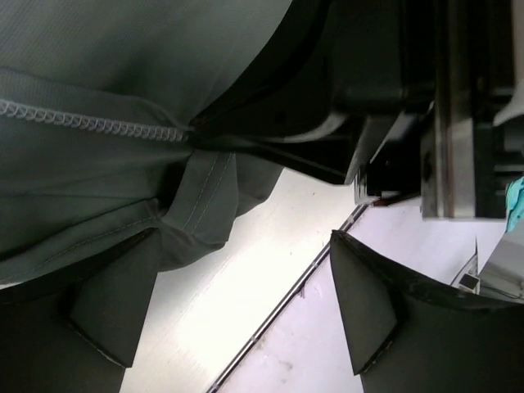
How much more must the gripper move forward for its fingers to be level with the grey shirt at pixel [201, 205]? 2.7 centimeters
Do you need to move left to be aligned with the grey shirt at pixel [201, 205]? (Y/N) Y
